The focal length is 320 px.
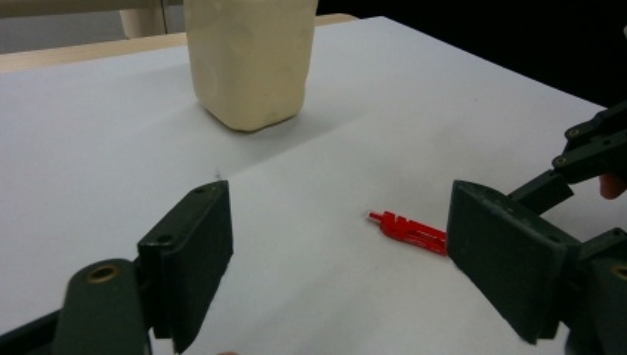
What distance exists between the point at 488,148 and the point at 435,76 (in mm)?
163

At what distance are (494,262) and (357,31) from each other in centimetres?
53.7

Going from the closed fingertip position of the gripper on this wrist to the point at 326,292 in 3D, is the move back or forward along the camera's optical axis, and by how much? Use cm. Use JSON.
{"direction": "forward", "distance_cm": 7.0}

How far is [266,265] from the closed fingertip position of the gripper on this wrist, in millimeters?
97

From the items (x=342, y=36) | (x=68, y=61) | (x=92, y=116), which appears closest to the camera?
(x=92, y=116)

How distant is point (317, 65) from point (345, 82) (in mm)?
50

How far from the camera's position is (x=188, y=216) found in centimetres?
7.8

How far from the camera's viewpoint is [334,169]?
26.6 cm

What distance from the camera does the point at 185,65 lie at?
1.204 ft

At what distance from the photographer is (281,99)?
27.5cm

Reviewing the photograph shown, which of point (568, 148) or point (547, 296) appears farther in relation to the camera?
point (568, 148)

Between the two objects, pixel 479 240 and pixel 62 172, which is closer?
pixel 479 240

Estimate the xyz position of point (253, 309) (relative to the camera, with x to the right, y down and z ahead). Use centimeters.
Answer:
(-3.2, 7.0, 17.0)

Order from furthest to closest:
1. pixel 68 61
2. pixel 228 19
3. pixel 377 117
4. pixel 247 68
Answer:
pixel 68 61, pixel 377 117, pixel 247 68, pixel 228 19

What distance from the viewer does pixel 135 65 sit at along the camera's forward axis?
0.35 metres

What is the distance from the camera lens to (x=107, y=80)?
1.049 feet

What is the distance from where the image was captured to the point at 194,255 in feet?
0.24

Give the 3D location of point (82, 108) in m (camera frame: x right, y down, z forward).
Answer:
(-0.203, -0.061, 0.279)

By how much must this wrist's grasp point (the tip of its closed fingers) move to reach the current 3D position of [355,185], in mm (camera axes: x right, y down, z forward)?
(24, -1, 142)

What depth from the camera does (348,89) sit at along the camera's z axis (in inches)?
14.90

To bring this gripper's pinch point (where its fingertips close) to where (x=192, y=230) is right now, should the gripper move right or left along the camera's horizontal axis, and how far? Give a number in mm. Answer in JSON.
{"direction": "left", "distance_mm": 37}

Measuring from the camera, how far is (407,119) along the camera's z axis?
0.35 m

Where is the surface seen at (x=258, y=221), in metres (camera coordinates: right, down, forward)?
(-0.037, 0.029, 0.214)

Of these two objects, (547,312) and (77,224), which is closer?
(547,312)

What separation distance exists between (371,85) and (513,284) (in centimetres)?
35.1

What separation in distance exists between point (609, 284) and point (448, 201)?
205 millimetres

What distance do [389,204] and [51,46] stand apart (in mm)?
2272
